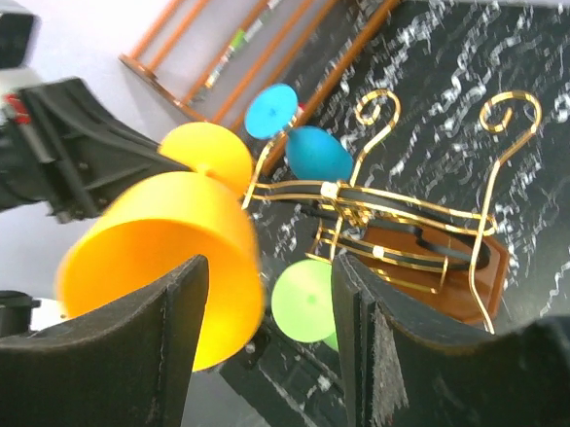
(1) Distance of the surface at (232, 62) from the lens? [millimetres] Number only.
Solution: 782
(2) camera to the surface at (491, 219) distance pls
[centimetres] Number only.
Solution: 51.1
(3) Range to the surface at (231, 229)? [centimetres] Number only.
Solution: 16.4
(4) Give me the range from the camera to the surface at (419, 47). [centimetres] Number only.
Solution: 73.6
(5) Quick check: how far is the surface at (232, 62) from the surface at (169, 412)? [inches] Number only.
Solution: 30.5
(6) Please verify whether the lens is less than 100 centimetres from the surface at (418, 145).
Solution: Yes
